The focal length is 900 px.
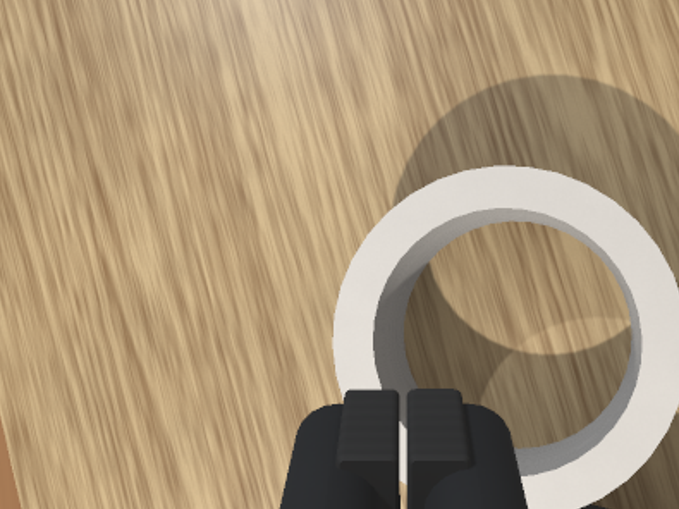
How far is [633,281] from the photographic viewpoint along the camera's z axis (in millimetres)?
244

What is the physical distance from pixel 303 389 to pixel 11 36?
0.179 meters

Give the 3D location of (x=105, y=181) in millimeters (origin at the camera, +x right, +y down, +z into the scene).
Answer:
(-87, -27, 341)

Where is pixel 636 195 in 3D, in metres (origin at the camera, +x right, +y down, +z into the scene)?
(0.098, -0.020, 0.291)

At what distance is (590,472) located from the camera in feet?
0.805

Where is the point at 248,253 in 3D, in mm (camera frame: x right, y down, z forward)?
(-33, 0, 325)

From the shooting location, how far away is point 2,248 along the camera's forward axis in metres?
0.351

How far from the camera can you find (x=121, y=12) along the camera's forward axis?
34.2 cm

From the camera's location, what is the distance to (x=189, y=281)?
1.083ft

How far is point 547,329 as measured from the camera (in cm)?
29.7

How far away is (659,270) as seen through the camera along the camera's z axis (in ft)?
0.796

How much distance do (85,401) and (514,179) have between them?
184 mm

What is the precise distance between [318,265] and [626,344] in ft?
0.354

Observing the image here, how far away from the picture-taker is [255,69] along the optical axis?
1.074 feet

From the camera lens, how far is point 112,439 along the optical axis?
0.335 metres
